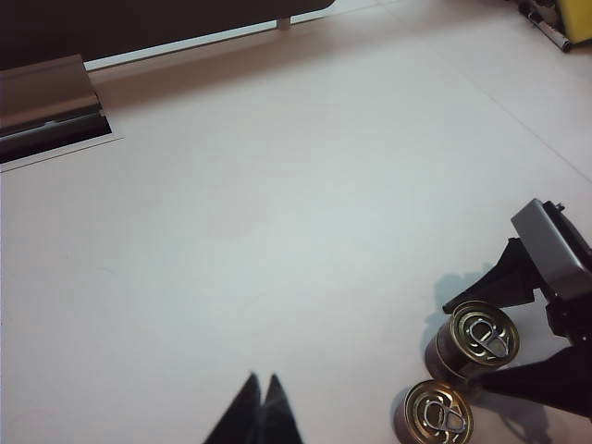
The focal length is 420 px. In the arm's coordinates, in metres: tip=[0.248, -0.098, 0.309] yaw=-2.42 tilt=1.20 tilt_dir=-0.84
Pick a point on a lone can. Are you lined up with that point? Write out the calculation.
Lone can: at (437, 414)
Spot straight below the gripper: below the picture
Offset right in the picture ≈ 0.112 m
Offset up in the picture ≈ 0.067 m
Picture right, in the arm's axes = (cos(yaw), sin(yaw)) = (cos(-2.42), sin(-2.42)) = (-0.751, -0.661)
Picture up, in the arm's axes = (-sin(yaw), cos(yaw)) = (0.661, -0.751)
Move = offset right · picture right + offset up · picture up = 0.112 · (-0.751, -0.661) + 0.067 · (0.661, -0.751) = (-0.040, -0.124) m
Target = tip + move = (0.248, -0.098) + (-0.040, -0.124) = (0.208, -0.222) m
Length of the move = √((-0.040)² + (-0.124)²) = 0.130 m
Lined up (within 0.02 m)? 0.130 ≥ 0.02, so no
